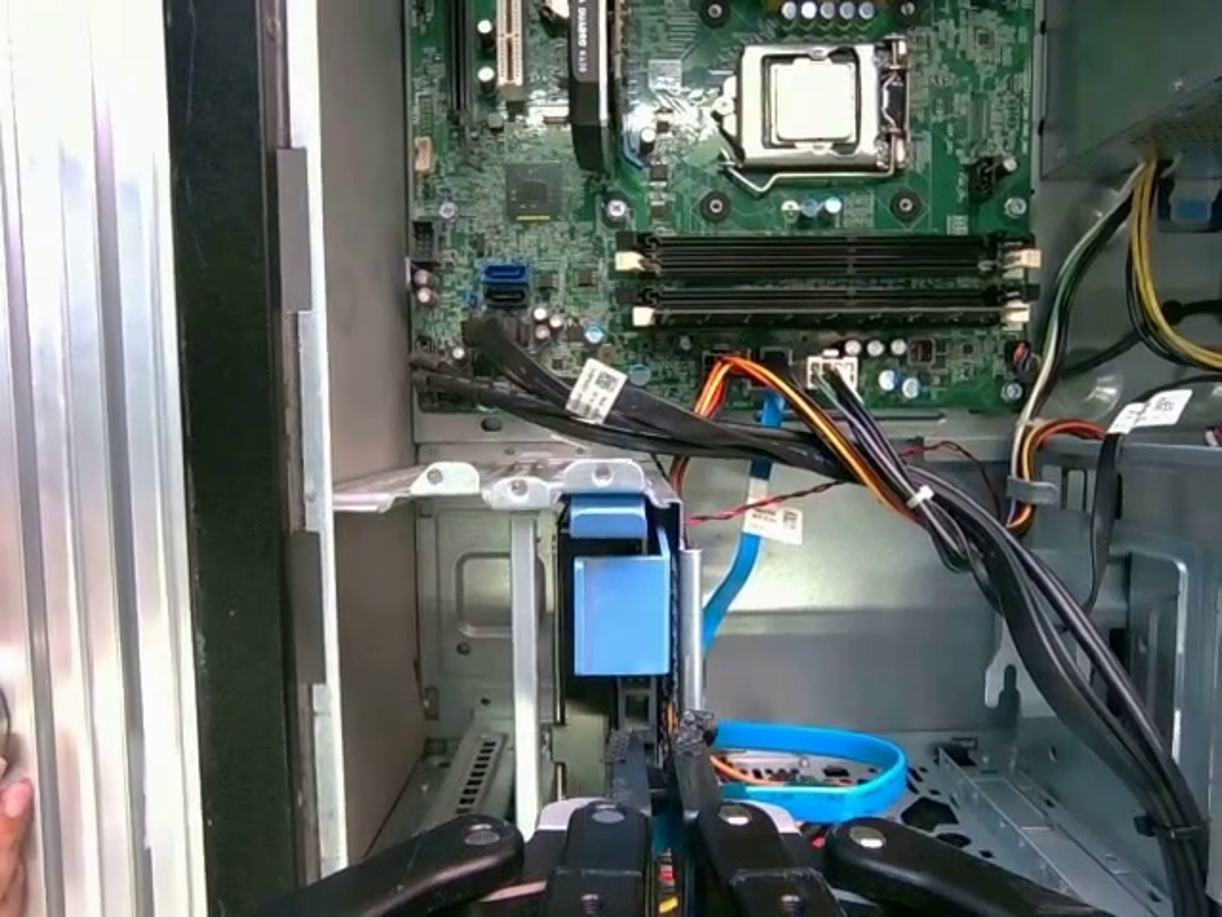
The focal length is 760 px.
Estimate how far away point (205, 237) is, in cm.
14.2
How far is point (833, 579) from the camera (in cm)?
32.4
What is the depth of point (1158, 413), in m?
0.227
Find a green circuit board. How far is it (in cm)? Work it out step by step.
Position in the image: (503, 191)
Endpoints: (411, 206), (1026, 206)
Span in pixels = 1026 - 411 = 615 px
Real span: about 24.1 cm
Distance from the camera = focal length * real span / span in pixels = 760 * 24.1 / 615 = 29.8 cm
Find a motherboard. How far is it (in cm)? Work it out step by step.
Position in the image: (669, 186)
Endpoints: (411, 206), (1028, 206)
Span in pixels = 1028 - 411 = 617 px
Real span: about 24.1 cm
Distance from the camera = focal length * real span / span in pixels = 760 * 24.1 / 617 = 29.7 cm
